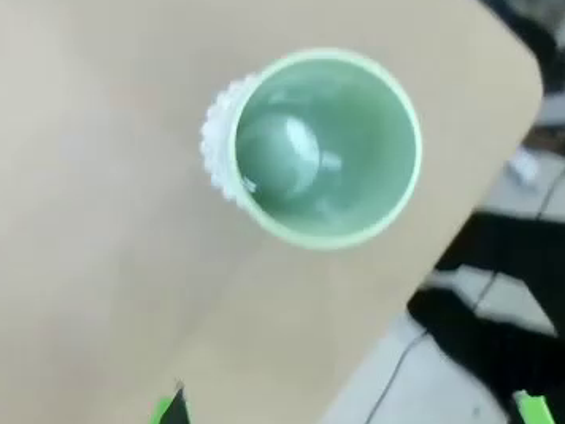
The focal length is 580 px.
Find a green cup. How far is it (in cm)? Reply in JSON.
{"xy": [326, 145], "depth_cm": 39.4}
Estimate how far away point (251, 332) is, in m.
0.414
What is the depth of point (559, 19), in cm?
135.2
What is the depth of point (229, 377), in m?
0.415
